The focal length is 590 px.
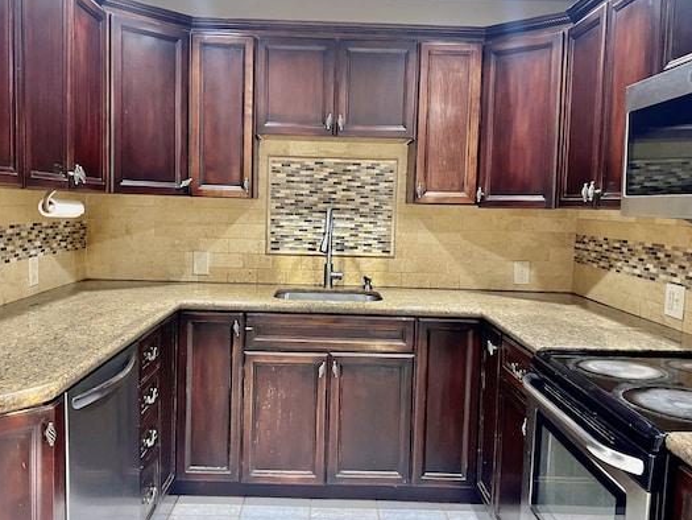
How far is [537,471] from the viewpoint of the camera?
1874mm

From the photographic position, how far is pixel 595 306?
2761 millimetres

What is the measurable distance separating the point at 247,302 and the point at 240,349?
21 centimetres

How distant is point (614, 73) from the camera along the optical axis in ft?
7.21

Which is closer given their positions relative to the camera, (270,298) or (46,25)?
(46,25)

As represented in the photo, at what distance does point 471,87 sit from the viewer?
2.82 meters

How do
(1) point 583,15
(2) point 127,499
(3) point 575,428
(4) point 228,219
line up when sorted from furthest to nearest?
(4) point 228,219
(1) point 583,15
(2) point 127,499
(3) point 575,428

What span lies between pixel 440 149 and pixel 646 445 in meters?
1.84

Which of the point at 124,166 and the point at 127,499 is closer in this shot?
the point at 127,499

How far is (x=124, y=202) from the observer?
308cm

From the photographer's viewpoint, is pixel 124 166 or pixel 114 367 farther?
pixel 124 166

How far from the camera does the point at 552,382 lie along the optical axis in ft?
5.71

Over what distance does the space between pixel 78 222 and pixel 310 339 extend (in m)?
1.38

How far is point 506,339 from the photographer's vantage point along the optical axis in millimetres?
2316

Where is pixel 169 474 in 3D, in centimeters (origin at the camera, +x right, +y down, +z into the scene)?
(-76, 93, 254)

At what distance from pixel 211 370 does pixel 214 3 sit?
1869 mm

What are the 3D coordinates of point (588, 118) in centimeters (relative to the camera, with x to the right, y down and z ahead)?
(98, -57, 241)

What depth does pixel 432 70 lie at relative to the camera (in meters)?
2.81

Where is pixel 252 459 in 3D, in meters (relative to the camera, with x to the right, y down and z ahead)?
(-0.42, 0.89, 2.63)

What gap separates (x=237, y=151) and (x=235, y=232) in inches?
19.9

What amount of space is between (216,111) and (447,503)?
2.10 meters

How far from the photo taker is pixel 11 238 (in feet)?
7.70

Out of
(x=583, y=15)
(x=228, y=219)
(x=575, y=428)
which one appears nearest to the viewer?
(x=575, y=428)
